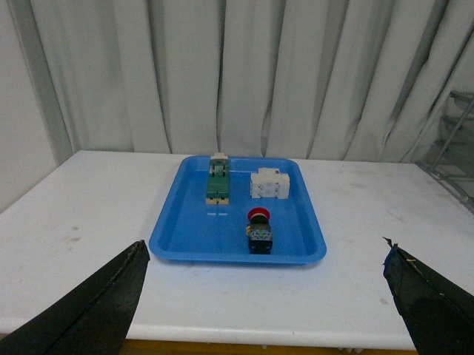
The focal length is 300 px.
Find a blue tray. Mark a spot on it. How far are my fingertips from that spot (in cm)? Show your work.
Where the fingertips would meet: pixel (262, 244), depth ≈ 10.2 cm
Blue tray: pixel (195, 231), depth ≈ 50.3 cm
Forward = object depth − fingertip depth = 50.3 − 10.2 = 40.1 cm
Right of the fingertips ≈ -7.9 cm
Down from the fingertips ≈ 6.2 cm
Total distance = √(forward² + right² + down²) = √(40.1² + (-7.9)² + 6.2²) = 41.3 cm
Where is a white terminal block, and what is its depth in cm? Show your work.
Pixel: (269, 183)
Edge pixels: (250, 183), (289, 183)
Size in the image = 289 − 250 = 39 px
Real size ≈ 7.5 cm
Depth = focal length × real size ÷ size in the image = 300 × 7.5 ÷ 39 = 57.7 cm
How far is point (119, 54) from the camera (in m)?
0.610
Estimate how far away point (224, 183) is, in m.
0.582
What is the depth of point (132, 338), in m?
0.352
